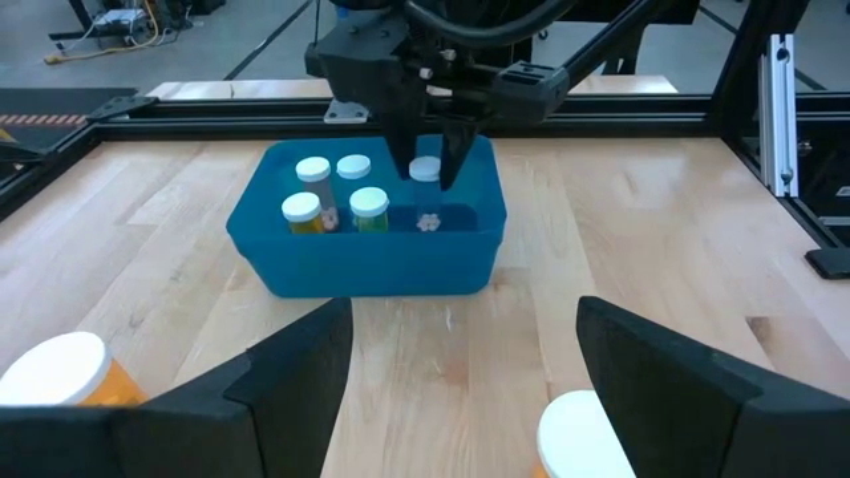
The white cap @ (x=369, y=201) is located 20.2 centimetres from the end effector's fingertips.
